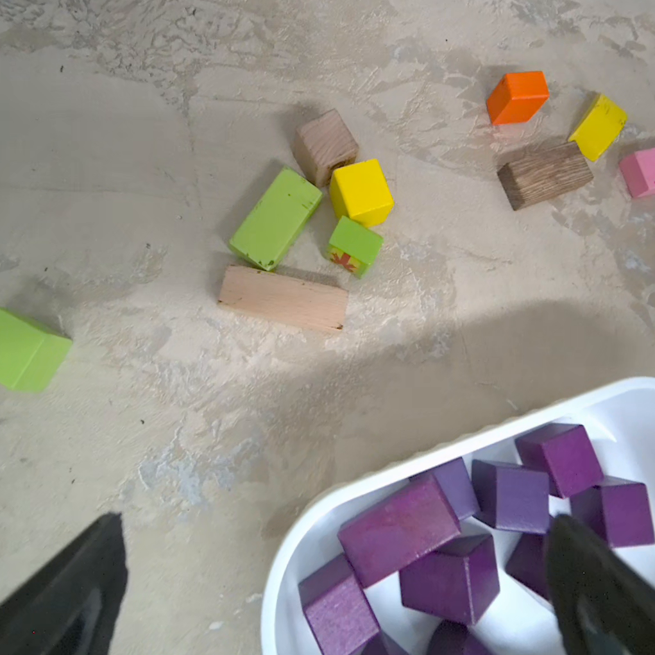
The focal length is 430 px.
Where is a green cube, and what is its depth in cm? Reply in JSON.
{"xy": [356, 245], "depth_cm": 25.2}
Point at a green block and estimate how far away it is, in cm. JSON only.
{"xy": [271, 229], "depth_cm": 26.1}
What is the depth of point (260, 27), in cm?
31.0
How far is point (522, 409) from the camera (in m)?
0.274
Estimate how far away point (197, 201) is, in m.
0.274
